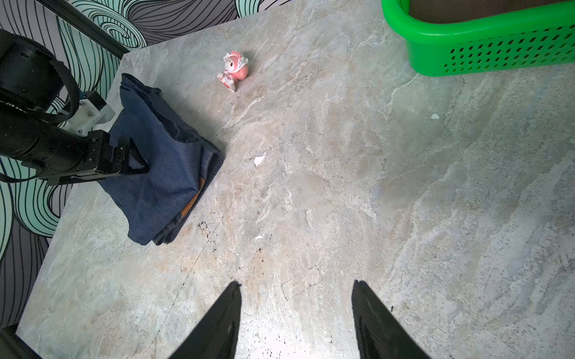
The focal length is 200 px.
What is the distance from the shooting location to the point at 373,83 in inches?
11.30

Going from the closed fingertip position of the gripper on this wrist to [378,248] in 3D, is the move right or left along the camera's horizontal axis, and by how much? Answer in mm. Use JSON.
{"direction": "right", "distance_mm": 98}

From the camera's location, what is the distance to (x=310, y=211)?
0.273 m

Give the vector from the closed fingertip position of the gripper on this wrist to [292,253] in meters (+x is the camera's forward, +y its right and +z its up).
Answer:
(0.173, -0.002, -0.044)

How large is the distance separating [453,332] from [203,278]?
31.2 cm

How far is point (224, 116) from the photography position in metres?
0.380

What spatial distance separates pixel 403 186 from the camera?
0.239m

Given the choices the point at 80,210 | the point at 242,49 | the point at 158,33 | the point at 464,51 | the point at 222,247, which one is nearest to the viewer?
the point at 464,51

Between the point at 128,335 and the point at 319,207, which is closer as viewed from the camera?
the point at 319,207

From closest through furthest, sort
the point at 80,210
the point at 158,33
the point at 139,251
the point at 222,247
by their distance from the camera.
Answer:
the point at 222,247, the point at 139,251, the point at 80,210, the point at 158,33

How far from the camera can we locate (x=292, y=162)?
30.2 centimetres

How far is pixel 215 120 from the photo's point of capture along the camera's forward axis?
387mm

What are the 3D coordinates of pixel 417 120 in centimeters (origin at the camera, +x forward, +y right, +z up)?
(25.3, 15.3, 6.6)

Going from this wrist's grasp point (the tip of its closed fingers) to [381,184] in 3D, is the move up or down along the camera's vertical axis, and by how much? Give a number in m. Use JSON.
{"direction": "up", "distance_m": 0.041}

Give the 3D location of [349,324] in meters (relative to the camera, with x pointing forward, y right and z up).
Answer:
(0.223, 0.061, -0.154)

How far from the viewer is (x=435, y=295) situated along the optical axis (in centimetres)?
20.3

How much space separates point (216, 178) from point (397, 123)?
0.290 m

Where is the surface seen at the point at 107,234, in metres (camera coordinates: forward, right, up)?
(0.420, -0.391, -0.113)

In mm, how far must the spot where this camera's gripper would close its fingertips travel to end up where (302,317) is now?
183

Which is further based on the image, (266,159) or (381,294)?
(266,159)

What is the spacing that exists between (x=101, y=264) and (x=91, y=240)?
0.073m

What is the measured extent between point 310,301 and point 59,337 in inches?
20.51

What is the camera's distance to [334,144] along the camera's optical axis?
0.285 m

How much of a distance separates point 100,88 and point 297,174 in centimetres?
71.4

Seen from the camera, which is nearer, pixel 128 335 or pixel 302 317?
pixel 302 317

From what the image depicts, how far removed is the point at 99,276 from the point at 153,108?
327 millimetres

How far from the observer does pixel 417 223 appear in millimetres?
225
